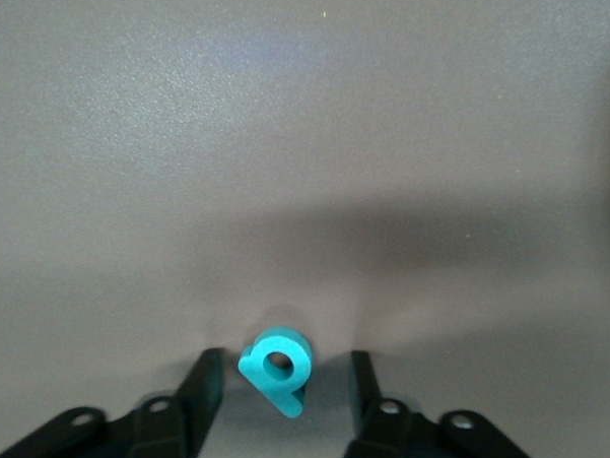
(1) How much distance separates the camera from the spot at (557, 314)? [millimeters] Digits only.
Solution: 147
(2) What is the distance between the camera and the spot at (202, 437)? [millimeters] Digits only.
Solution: 132
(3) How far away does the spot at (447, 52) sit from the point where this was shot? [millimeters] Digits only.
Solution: 135
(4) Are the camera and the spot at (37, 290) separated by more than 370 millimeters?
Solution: No
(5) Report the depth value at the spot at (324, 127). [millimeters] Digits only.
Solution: 141
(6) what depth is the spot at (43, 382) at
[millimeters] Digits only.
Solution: 160
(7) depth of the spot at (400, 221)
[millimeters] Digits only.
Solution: 144
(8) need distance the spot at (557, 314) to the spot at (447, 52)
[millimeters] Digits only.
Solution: 106
